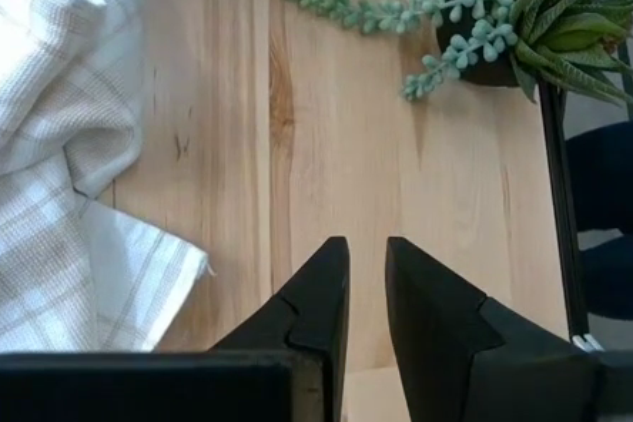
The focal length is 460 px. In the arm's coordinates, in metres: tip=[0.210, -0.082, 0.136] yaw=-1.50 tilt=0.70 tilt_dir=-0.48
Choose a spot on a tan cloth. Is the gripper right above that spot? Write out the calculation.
Tan cloth: pixel (17, 270)
Going straight down, the gripper lands at: (232, 278)
Offset right in the image ≈ -0.096 m
Offset up in the image ≈ 0.002 m
Image right, in the arm's axes = (cos(yaw), sin(yaw)) = (cos(-1.50), sin(-1.50)) = (0.071, -0.997)
Image up, in the arm's axes = (-sin(yaw), cos(yaw)) = (0.997, 0.071)
Move = offset right × image right + offset up × image up = -0.096 × (0.071, -0.997) + 0.002 × (0.997, 0.071) = (-0.005, 0.096) m
Goal = tip + move = (0.210, -0.082) + (-0.005, 0.096) = (0.205, 0.014) m
Distance to move = √((-0.005)² + 0.096²) = 0.096 m
Lined up (within 0.02 m)? 0.096 ≥ 0.02, so no
